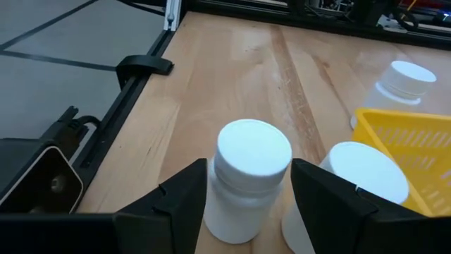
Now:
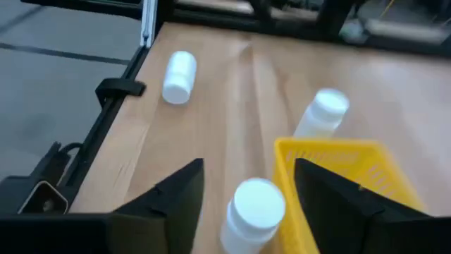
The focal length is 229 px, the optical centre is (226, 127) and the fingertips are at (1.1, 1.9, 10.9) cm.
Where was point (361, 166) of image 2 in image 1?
out of view
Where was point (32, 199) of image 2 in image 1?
[37, 165]
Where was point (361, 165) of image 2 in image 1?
out of view
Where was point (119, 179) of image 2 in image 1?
[148, 159]
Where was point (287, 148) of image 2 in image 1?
[374, 121]
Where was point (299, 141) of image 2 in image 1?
[388, 113]
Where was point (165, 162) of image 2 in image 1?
[202, 143]
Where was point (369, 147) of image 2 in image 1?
out of view
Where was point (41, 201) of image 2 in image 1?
[50, 176]
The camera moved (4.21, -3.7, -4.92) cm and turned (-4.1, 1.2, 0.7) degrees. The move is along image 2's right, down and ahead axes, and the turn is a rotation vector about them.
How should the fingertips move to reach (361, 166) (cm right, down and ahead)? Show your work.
In image 1: out of view, so can't triangulate
Depth by eye ≈ 23.3 cm
Right of the camera ≈ 13.9 cm
Down from the camera ≈ 3.9 cm
From the fingertips = (right, down, depth) − fingertips = (13.9, 3.9, 23.3) − (1.1, 1.9, 10.9) = (12.8, 2.0, 12.4) cm
Is that point where the fingertips would close? no
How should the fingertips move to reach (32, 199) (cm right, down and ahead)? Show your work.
In image 1: (37, 165)
Lens distortion: small
With the camera's turn undone = (37, 165) rotated by (4.1, -1.2, -0.7) degrees = (31, 151)
Shift in y = 151 − 199 = -48 px
Pixels from centre = 151 − 127 = 24 px
Depth = (focal length × move down − pixels from centre × move ahead) ÷ shift = (229 × (-3.7) − 24 × (-4.92)) ÷ (-48) = (-847.3 − (-118.08)) ÷ (-48) = -729.22 ÷ (-48) = 15.2 cm
Right of the camera ≈ -13.1 cm
Down from the camera ≈ 4.8 cm
From the fingertips = (right, down, depth) − fingertips = (-13.1, 4.8, 15.2) − (1.1, 1.9, 10.9) = (-14.2, 2.9, 4.3) cm
Is that point where the fingertips would close? no
